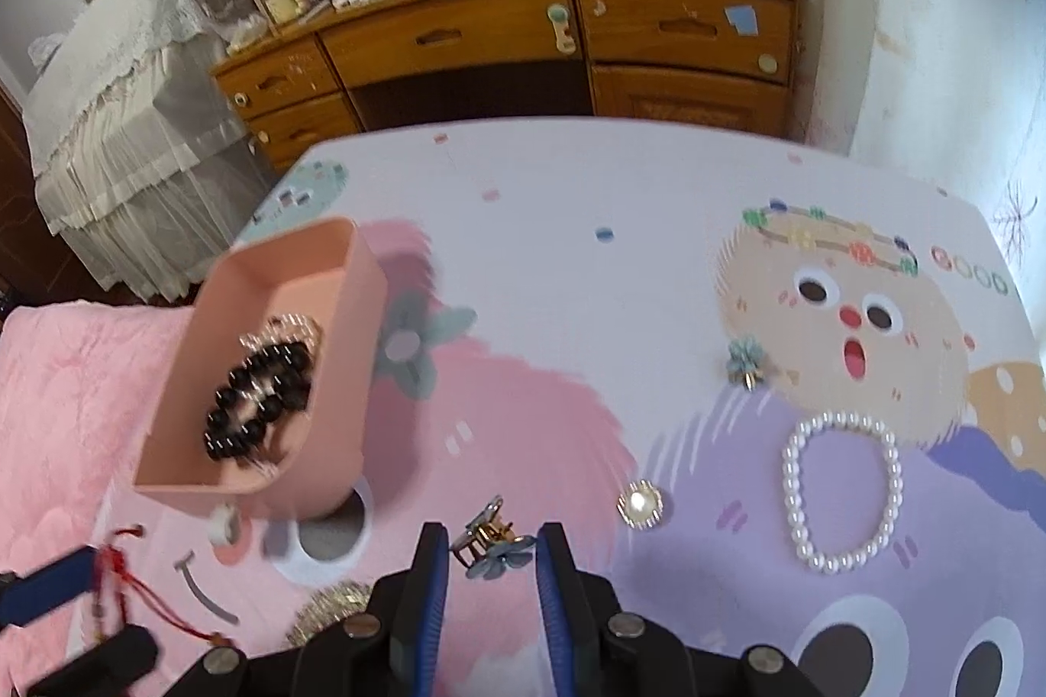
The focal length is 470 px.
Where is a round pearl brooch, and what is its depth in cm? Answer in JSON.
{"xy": [638, 503], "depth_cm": 19.0}
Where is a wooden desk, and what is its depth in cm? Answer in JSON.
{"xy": [527, 41], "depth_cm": 58.8}
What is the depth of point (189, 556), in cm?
23.5
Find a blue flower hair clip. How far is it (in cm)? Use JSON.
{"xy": [493, 545], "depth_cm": 13.1}
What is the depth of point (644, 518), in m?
0.19
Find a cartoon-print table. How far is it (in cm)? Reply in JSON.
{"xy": [642, 194], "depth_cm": 27.1}
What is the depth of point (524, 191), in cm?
29.7
